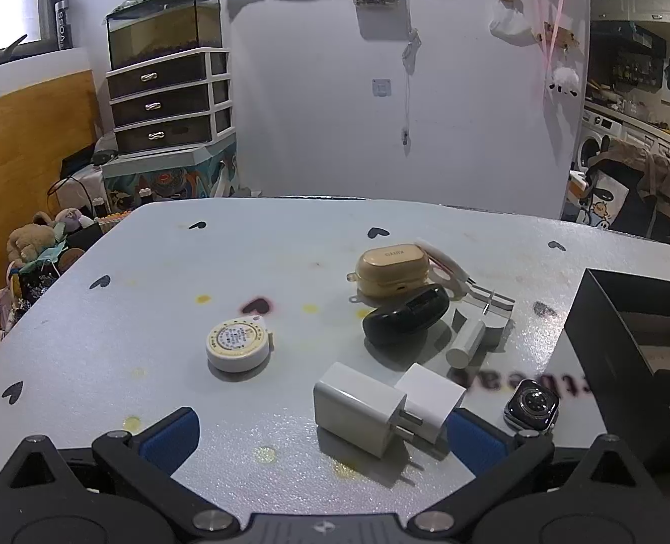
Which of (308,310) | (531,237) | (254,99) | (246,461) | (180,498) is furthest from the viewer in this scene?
(254,99)

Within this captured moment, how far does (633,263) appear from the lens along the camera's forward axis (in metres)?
0.445

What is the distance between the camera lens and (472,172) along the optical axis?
45.99 inches

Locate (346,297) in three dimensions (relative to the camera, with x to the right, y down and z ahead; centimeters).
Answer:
(1.1, 2.6, 37.2)

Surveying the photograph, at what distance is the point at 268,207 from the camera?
569 millimetres

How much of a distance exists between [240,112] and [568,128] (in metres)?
1.087

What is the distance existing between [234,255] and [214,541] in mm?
422

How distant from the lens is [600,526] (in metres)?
0.040

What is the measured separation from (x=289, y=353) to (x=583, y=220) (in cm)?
131.4

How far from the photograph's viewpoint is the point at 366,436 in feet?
0.709

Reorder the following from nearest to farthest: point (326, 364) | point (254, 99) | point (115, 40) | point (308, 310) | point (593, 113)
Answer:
1. point (326, 364)
2. point (308, 310)
3. point (115, 40)
4. point (254, 99)
5. point (593, 113)

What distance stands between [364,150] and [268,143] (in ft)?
1.043

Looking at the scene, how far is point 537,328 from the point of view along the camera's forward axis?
1.075 feet

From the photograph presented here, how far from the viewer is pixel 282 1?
0.934 meters

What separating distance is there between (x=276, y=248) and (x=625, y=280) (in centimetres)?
39.6

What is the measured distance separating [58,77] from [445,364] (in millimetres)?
1414

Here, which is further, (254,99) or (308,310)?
(254,99)

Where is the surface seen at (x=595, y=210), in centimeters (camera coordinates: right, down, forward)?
(92.4, -25.4, 110.3)

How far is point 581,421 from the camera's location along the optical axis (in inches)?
9.15

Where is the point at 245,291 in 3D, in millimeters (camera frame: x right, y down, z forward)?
(-93, 20, 384)

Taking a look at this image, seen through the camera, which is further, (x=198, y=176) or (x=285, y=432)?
(x=198, y=176)

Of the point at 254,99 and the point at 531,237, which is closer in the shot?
the point at 531,237

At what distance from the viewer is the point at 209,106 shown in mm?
942
